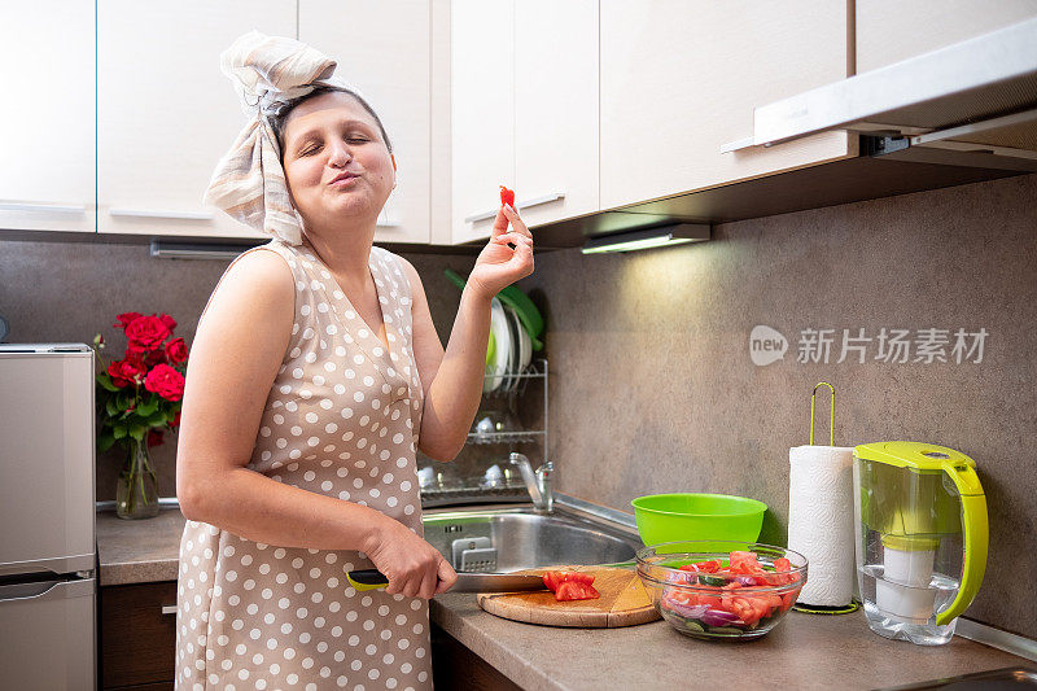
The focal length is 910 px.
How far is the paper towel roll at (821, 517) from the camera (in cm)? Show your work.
Opposite edges: (821, 445), (820, 607)
Actual span ~ 23.9 cm
Span in pixels = sqrt((821 - 820)**2 + (607 - 445)**2) = 162 px
Depth = focal length * actual span / span in pixels = 910 * 23.9 / 162 = 134.3 cm
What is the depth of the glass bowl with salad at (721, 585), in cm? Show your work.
Opposite edges: (637, 574), (807, 578)
Actual span ~ 22.1 cm
Span in pixels = sqrt((807 - 637)**2 + (578 - 574)**2) = 170 px
Depth = focal length * actual span / span in pixels = 910 * 22.1 / 170 = 118.3 cm
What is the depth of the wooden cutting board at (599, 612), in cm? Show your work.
Opposite edges: (476, 596), (651, 597)
Actual span ~ 24.9 cm
Span in pixels = sqrt((651 - 476)**2 + (597 - 596)**2) = 175 px
Depth = focal length * actual span / span in pixels = 910 * 24.9 / 175 = 129.5 cm
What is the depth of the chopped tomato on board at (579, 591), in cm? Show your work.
Opposite edges: (553, 594), (599, 594)
Actual span ~ 6.8 cm
Span in pixels = 599 - 553 = 46 px
Depth = focal length * actual span / span in pixels = 910 * 6.8 / 46 = 134.5 cm
